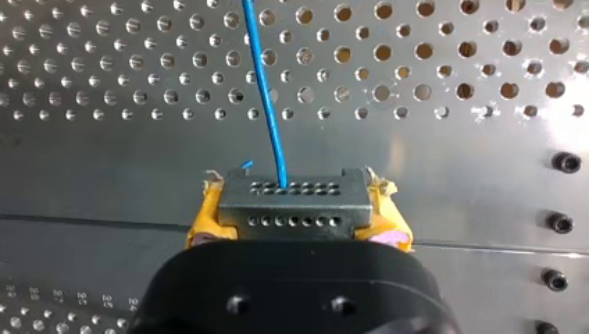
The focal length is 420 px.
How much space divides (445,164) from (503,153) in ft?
0.09

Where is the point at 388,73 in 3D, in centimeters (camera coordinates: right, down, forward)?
(4.7, -5.4, 21.4)

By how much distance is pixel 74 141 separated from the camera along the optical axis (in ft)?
0.87

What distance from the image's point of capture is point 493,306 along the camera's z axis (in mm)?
222

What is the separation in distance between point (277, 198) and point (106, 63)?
0.18 m

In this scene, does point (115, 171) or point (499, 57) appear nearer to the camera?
point (499, 57)

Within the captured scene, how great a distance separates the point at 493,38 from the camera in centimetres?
20.0

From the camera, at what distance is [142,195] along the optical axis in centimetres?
26.1

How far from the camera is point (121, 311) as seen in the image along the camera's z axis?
28.1 cm

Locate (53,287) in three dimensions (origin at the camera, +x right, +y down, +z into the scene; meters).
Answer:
(-0.168, 0.075, 0.291)

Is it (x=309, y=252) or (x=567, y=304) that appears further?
(x=567, y=304)

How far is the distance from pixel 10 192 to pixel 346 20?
24.8 cm

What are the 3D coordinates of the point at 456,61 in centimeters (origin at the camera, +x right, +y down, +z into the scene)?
(7.8, -5.7, 20.5)

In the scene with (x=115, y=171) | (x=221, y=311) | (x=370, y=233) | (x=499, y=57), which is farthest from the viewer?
(x=115, y=171)

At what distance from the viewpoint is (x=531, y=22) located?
19.6 centimetres

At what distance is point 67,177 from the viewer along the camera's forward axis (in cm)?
27.2

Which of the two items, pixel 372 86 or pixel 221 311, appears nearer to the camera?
pixel 221 311

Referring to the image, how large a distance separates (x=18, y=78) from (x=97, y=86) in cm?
5.8

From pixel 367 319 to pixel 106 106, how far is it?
0.23m

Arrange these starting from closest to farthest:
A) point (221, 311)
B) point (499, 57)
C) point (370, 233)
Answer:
point (221, 311)
point (370, 233)
point (499, 57)

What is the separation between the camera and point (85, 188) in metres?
0.27

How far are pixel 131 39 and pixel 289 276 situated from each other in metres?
0.21

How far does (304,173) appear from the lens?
0.23m
